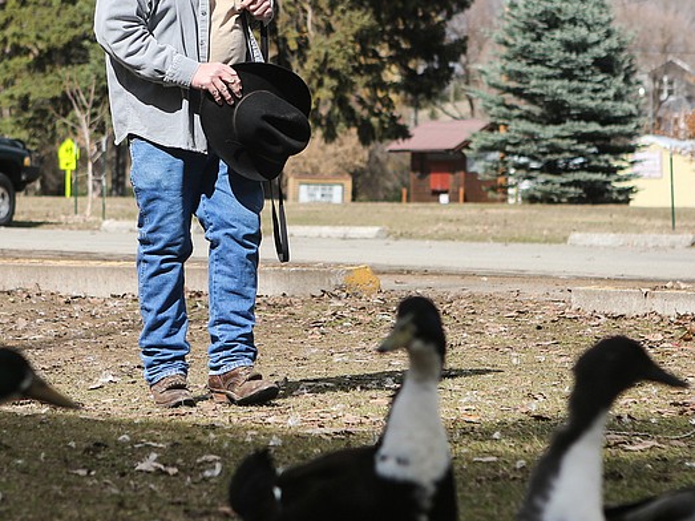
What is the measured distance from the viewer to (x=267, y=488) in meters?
3.12

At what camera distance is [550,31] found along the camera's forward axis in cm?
4457

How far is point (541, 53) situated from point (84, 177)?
23369 millimetres

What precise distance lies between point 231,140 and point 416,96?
3504cm

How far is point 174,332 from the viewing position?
20.8ft

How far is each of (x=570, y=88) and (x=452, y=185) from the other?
25.9 metres

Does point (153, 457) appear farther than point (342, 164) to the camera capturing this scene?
No

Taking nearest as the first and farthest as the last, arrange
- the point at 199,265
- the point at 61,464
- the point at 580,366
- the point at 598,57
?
1. the point at 580,366
2. the point at 61,464
3. the point at 199,265
4. the point at 598,57

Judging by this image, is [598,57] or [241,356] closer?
[241,356]

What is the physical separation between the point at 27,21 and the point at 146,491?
42264mm

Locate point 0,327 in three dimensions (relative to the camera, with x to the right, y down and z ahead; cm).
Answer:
(-233, 45, 903)

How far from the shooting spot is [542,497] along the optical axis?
2.65 meters

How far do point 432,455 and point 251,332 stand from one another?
323 cm

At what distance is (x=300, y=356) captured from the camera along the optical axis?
7.94 meters

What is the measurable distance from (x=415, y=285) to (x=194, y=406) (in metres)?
4.82

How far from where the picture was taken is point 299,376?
23.4ft

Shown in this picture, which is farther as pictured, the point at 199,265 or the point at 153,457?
the point at 199,265

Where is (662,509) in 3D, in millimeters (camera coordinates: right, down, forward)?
(701, 556, 3106)

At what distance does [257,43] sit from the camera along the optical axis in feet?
21.4

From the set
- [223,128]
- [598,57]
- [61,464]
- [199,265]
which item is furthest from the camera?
[598,57]

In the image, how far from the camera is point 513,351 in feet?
27.0

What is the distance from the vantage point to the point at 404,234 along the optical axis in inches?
856

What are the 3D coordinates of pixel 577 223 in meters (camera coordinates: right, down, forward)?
(4.36, -0.70, 26.22)
